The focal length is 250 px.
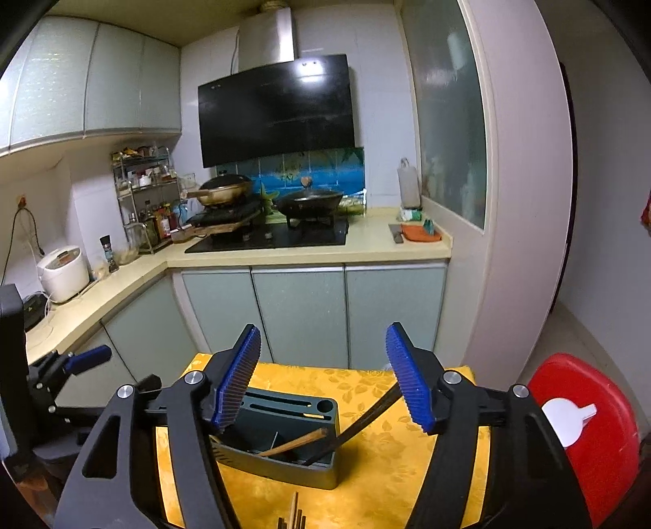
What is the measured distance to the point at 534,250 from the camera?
505mm

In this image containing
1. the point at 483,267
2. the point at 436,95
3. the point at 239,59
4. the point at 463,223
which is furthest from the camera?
the point at 239,59

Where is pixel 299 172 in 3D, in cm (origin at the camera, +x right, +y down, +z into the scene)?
(-13.4, -52.0, 131.1)

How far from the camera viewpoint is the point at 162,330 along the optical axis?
94.1 centimetres

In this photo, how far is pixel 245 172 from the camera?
1343 mm

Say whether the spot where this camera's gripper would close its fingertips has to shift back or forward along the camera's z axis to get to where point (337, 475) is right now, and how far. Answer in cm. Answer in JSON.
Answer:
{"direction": "forward", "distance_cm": 13.8}

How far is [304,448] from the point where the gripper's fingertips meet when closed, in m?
0.245

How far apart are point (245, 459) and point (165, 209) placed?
4.707 ft

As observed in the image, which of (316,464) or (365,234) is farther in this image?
(365,234)

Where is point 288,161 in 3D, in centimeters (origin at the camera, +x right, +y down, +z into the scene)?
(-19.3, -58.2, 129.3)

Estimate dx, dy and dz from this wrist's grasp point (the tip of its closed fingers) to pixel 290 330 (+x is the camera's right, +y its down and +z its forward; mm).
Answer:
(-142, 235, 917)

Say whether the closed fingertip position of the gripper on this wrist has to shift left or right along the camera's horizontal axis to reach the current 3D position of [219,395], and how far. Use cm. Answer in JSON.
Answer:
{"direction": "left", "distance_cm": 3.7}

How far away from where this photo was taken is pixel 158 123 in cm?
104.0

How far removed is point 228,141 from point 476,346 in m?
1.440

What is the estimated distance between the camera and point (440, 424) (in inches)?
2.42

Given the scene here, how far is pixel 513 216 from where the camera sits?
48.6cm

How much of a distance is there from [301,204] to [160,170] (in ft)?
3.213

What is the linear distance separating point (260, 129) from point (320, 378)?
1.170 m

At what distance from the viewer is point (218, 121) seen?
1.105 m

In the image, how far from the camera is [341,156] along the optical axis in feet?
4.100

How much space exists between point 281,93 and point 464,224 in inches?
40.88

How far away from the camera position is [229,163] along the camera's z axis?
4.354ft

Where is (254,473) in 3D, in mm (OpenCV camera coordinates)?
(-108, 322, 281)

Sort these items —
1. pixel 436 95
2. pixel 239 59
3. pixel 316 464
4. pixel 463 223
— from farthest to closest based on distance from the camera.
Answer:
1. pixel 239 59
2. pixel 436 95
3. pixel 463 223
4. pixel 316 464

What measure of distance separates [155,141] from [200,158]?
0.332 m

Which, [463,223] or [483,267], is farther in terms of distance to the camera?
[463,223]

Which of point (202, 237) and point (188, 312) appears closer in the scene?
point (188, 312)
